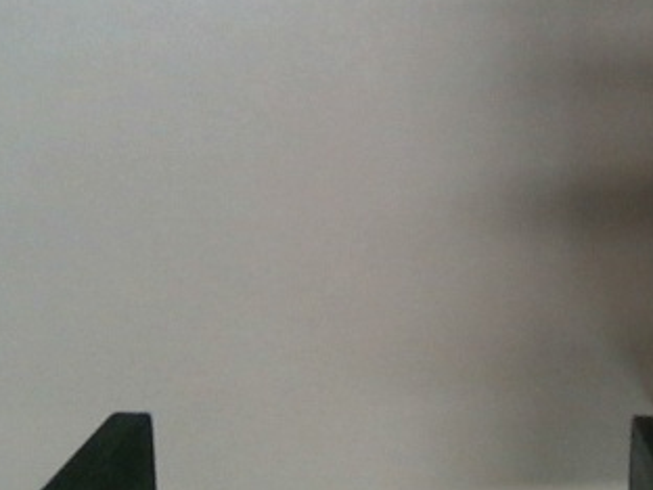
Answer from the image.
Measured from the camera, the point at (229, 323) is 655mm away.
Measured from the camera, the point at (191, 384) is 675mm away.
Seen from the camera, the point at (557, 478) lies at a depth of 661mm.
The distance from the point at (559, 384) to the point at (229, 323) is 263mm.
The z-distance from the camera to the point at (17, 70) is 615mm.
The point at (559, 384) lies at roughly 636mm from the camera.
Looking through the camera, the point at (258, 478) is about 693mm away.
